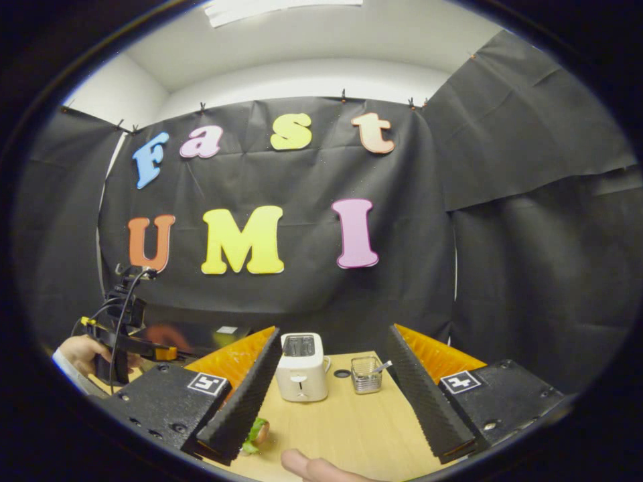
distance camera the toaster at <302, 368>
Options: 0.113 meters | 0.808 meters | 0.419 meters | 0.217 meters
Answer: 0.419 meters
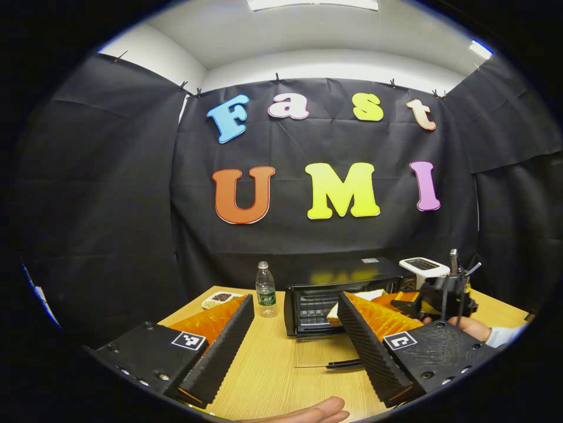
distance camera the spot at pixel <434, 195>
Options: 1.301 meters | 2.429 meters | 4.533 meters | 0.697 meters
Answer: 0.697 meters
